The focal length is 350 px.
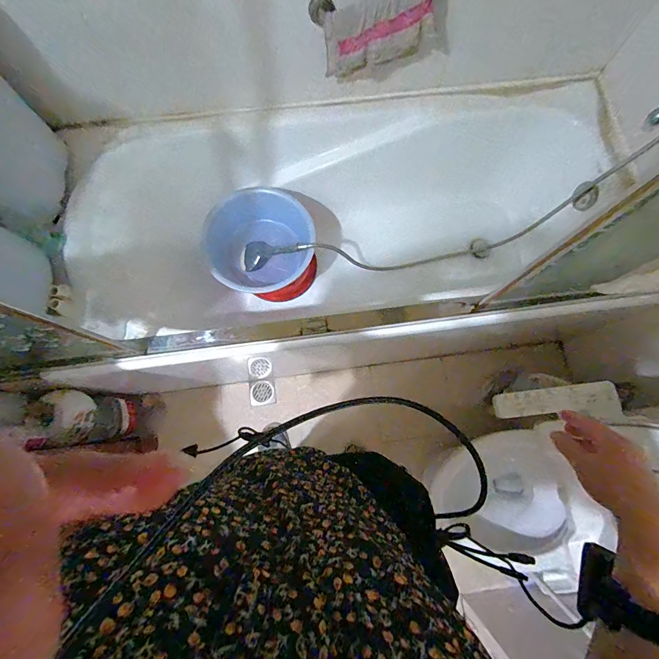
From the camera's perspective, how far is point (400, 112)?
3.734ft

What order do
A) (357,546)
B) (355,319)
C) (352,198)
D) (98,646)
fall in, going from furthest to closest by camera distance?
(352,198)
(355,319)
(357,546)
(98,646)

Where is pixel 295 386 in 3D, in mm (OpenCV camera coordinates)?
(-140, 236, 1471)

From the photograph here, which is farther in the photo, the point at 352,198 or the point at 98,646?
the point at 352,198

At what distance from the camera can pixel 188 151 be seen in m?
1.144

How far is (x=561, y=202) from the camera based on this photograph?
124.9 cm

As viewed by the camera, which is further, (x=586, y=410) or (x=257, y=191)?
(x=257, y=191)

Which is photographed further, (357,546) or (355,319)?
(355,319)

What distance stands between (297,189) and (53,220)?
0.748m

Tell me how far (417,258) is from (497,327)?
17.69 inches

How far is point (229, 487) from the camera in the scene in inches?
13.14

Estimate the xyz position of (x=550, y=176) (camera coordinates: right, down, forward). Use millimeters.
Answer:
(773, -536, 1236)

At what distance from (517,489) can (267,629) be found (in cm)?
115.9

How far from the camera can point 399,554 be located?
27.8cm

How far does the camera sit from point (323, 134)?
3.868 ft

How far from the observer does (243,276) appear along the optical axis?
1.214m

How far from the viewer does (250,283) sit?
121.5cm

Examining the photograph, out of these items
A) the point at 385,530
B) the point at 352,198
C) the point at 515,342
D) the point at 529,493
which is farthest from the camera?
the point at 515,342

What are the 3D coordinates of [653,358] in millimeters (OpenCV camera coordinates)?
(1011, 91, 1104)

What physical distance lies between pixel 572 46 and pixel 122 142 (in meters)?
1.428

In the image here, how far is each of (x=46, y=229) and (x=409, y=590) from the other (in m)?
1.176

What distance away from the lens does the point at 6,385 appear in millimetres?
879

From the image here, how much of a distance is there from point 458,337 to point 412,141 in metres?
0.779
